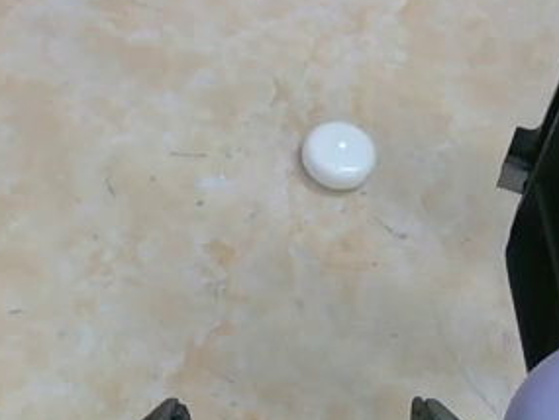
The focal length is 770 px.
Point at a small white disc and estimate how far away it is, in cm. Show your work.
Position in the image: (338, 154)
Opposite edges: (303, 156), (375, 156)
Size in the image = 375 - 303 = 72 px
Physical size ~ 4.8 cm
Distance from the camera = focal length * physical size / size in the image = 770 * 4.8 / 72 = 51.3 cm
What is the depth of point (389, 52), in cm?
57.7
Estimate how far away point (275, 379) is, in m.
0.45
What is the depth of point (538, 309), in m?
0.19
